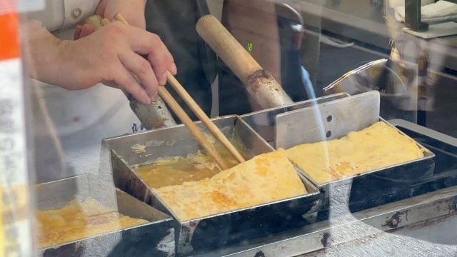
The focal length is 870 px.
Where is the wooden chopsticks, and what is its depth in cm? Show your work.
Position in the image: (187, 118)
Edges: (97, 18), (240, 162)
Size in pixels = sqrt((240 - 97)^2 + (162 - 18)^2) = 203 px
Real size ≈ 28.1 cm
Distance from the camera = focal length * real size / size in pixels = 870 * 28.1 / 203 = 120.4 cm
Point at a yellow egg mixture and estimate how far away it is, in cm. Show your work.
Position in the image: (235, 188)
Edges: (167, 203), (297, 173)
Size in pixels = sqrt((297 - 167)^2 + (203 - 173)^2) = 133 px
Real size ≈ 17.3 cm
Distance from the camera = focal length * real size / size in pixels = 870 * 17.3 / 133 = 113.2 cm
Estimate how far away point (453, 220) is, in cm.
120.5
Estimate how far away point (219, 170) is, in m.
1.191
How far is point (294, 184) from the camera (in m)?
1.123
